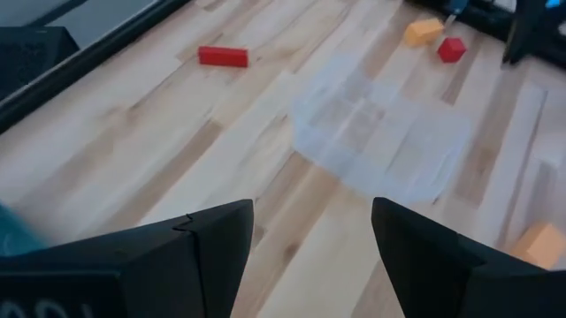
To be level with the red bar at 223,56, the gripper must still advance 377 mm.
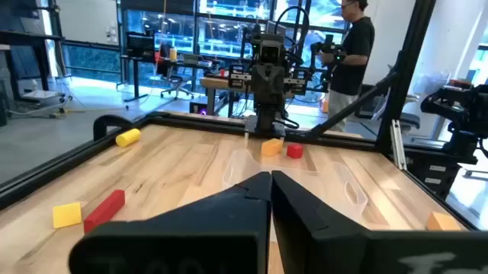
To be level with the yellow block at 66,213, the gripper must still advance 179 mm.
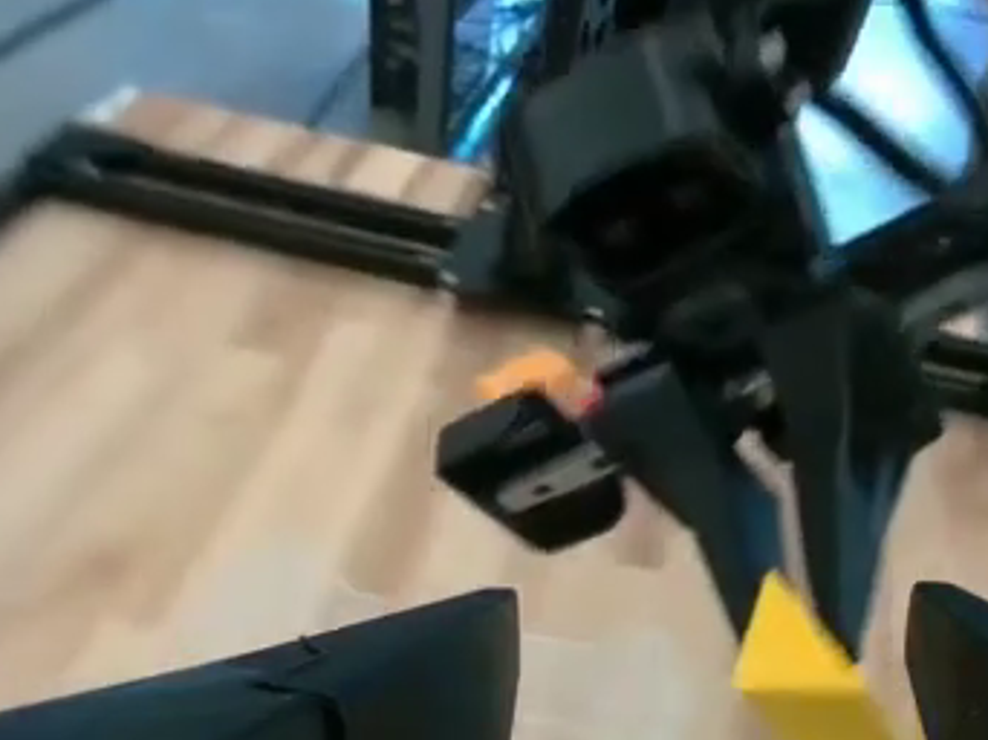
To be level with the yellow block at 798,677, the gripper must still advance 62 mm.
